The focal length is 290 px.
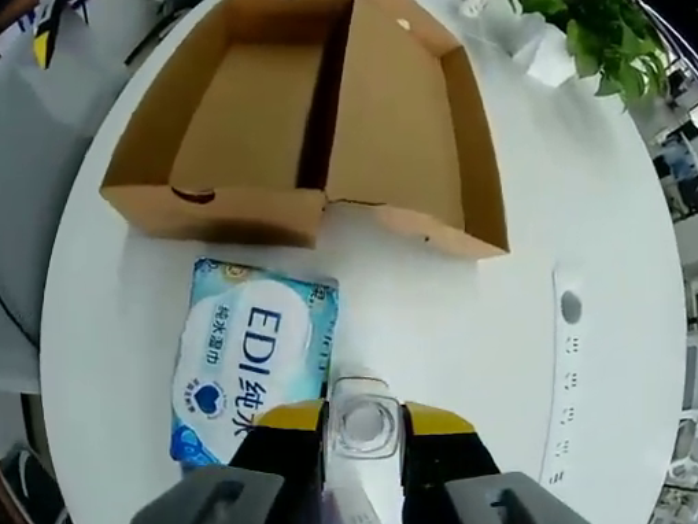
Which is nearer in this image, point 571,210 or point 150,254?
point 150,254

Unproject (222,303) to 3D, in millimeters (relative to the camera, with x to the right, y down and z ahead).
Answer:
(-71, 23, 151)

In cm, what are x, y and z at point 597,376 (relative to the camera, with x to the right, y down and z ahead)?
(31.6, 14.6, 24.7)

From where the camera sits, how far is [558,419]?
227 millimetres

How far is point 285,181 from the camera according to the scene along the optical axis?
245 millimetres

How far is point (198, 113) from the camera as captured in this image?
9.85 inches

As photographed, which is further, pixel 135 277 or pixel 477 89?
pixel 477 89

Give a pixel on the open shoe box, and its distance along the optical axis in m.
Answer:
[310, 121], 0.265 m

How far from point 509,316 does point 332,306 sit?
18.1cm

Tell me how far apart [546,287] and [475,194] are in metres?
0.134

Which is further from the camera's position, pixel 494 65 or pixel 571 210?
pixel 494 65

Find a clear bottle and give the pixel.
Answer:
(361, 419)

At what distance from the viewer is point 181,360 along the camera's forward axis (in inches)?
5.35

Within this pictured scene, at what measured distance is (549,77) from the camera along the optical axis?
366mm

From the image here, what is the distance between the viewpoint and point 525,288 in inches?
10.18

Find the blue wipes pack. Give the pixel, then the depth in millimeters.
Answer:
(251, 357), 145 millimeters

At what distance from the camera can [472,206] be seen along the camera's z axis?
25.2cm

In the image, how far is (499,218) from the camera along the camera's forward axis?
0.227 meters

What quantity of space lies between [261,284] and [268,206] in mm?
45

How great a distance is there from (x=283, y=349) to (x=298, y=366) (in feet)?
0.043
